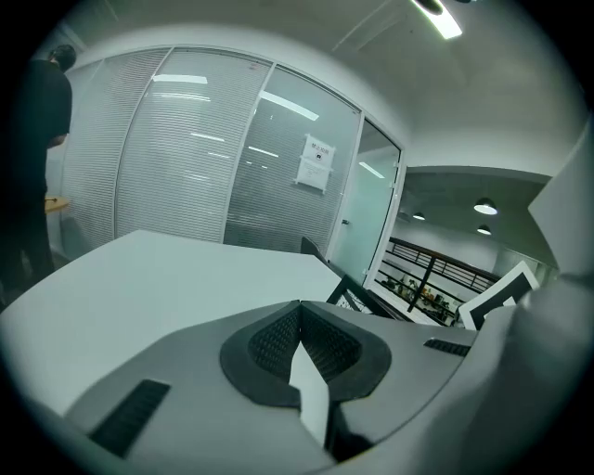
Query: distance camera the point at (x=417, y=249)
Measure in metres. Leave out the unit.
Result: 1.715
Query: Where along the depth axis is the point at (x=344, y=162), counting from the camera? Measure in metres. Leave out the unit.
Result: 1.452
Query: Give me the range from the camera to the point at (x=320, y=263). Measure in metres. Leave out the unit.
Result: 0.780
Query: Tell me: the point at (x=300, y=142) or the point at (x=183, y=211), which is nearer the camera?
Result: point at (x=183, y=211)
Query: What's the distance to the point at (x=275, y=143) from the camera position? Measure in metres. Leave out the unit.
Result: 1.133
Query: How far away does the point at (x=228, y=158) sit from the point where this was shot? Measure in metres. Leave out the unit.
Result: 1.024
